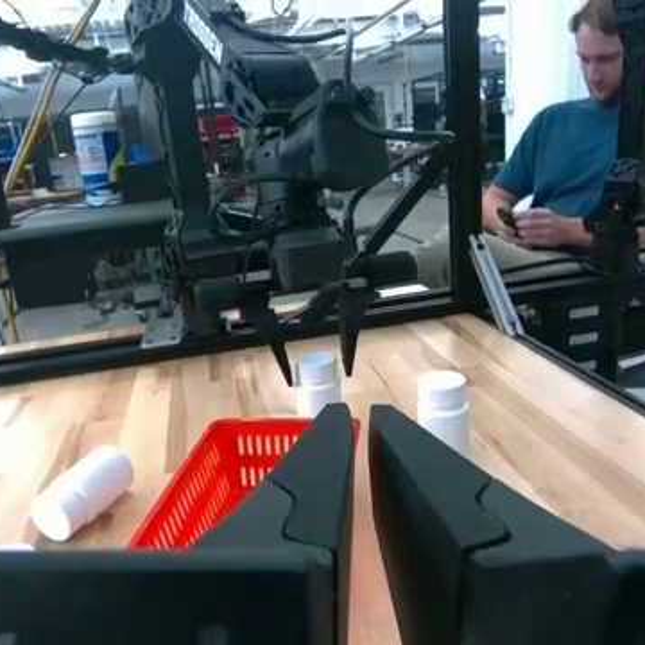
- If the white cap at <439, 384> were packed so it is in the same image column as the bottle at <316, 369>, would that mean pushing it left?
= yes
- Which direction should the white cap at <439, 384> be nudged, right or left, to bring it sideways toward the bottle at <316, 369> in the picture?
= left
